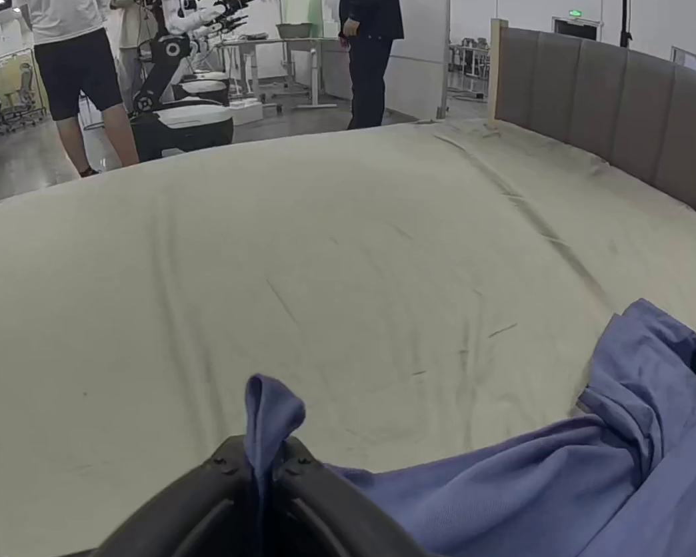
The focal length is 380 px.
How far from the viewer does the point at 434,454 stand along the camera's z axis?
25.6 cm

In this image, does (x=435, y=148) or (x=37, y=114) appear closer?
(x=435, y=148)

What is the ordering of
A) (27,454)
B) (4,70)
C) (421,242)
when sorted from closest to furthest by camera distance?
(27,454)
(421,242)
(4,70)

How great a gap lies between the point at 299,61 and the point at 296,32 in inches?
51.09

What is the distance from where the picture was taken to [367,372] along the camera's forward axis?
31.6 centimetres

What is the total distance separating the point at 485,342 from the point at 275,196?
409mm

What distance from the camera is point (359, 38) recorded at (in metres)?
1.99

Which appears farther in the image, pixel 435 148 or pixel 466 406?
pixel 435 148

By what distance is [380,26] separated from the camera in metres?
1.94

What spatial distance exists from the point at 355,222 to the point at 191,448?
0.39 metres

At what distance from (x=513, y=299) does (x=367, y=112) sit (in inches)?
85.39

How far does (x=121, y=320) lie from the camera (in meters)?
0.34

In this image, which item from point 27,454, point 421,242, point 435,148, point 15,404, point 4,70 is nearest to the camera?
point 27,454

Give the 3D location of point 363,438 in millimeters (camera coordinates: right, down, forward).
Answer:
(15, 116, 264)

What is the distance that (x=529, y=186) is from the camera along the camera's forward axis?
725 mm

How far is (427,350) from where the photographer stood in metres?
0.34

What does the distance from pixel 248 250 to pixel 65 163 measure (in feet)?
10.30

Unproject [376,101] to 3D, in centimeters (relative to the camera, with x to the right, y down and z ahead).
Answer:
(21.7, -111.3, 225.2)

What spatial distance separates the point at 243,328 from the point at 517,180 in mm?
657

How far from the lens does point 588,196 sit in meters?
0.71

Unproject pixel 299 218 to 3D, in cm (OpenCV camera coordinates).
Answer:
(-6.9, -8.7, 54.6)

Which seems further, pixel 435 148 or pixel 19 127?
pixel 19 127

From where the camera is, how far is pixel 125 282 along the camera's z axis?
39.4 cm
